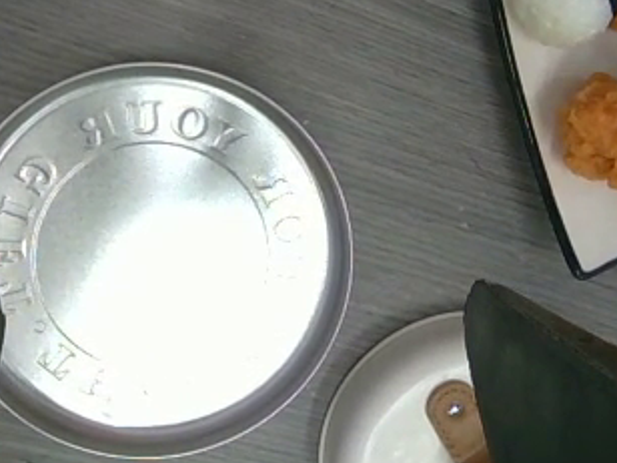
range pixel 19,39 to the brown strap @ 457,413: 0.198 metres.
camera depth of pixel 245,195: 0.277 metres.
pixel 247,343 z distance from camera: 0.288 metres.
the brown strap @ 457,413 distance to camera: 0.284 metres.
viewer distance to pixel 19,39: 0.249 metres.
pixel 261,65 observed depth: 0.269 metres.
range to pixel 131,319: 0.277 metres.
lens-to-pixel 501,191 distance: 0.300 metres.
